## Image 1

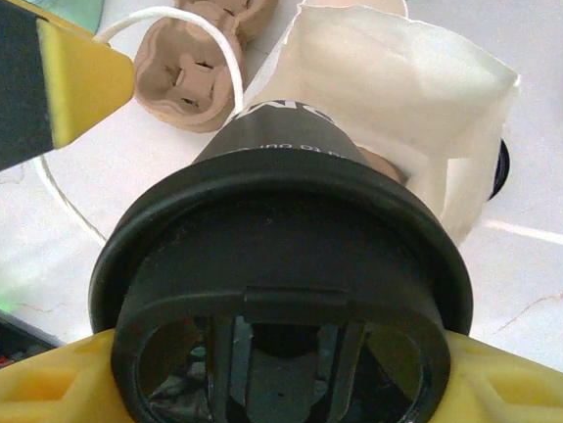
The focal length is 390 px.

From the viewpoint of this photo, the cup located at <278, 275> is 0.062 metres away.
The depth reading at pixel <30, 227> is 0.466 metres.
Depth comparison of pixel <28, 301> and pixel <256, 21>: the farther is pixel <28, 301>.
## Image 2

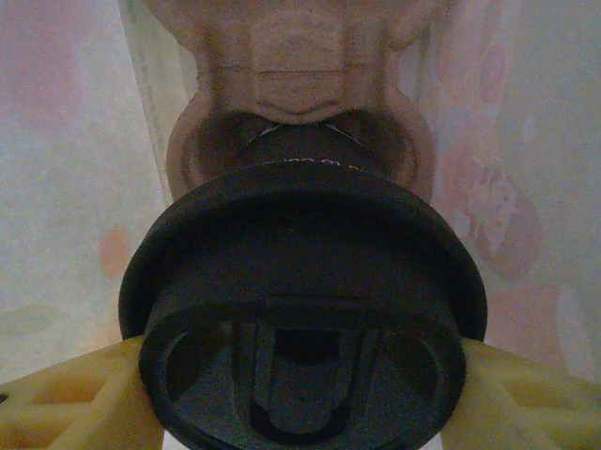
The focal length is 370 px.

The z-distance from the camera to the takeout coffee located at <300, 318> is 0.064 metres.
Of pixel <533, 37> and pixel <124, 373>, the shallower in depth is pixel <124, 373>.
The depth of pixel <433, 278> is 0.080 metres.
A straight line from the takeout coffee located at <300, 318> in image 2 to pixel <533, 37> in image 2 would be 0.167 metres long.
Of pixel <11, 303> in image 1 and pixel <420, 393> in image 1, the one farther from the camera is pixel <11, 303> in image 1.
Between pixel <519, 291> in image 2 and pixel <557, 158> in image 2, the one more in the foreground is pixel <557, 158> in image 2.
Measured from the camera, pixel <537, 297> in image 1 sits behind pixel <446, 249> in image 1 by 0.328 metres.
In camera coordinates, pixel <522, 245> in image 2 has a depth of 0.209 metres.
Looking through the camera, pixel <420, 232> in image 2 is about 0.080 metres away.
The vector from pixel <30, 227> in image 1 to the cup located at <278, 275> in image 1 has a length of 0.508 metres.
